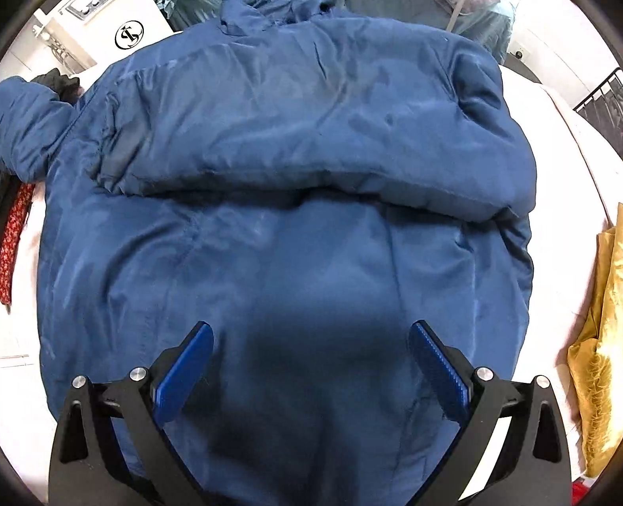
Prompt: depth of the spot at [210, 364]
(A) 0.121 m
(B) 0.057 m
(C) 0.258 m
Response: A

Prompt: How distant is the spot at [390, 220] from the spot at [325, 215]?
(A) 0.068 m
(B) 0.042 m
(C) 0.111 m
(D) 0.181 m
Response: B

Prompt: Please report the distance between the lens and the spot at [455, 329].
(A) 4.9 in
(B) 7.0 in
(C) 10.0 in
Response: A

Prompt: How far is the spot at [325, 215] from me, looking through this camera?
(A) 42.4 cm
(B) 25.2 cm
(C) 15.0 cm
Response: C

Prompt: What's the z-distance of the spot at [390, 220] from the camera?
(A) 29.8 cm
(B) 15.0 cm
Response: B

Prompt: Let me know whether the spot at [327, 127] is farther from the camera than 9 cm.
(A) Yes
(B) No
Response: A

